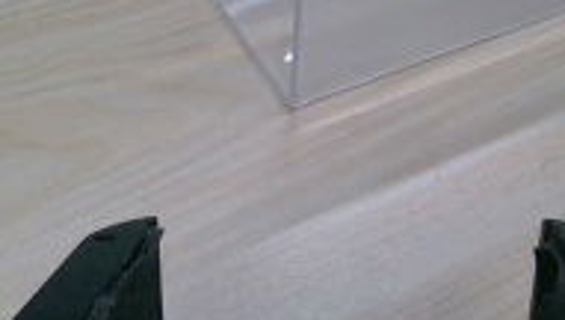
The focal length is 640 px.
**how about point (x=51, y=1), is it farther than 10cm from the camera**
Yes.

